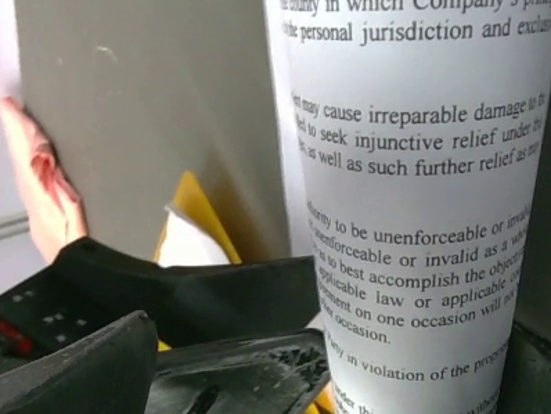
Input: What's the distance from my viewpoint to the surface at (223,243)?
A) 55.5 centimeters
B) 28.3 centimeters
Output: B)
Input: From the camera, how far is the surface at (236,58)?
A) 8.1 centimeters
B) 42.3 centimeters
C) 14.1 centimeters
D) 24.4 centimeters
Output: D)
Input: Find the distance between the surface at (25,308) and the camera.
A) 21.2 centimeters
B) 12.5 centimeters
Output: A)
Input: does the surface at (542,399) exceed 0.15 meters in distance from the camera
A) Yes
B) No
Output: B)
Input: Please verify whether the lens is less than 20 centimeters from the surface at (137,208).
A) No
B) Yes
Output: A)
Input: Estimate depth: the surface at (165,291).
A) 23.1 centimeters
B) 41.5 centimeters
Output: A)
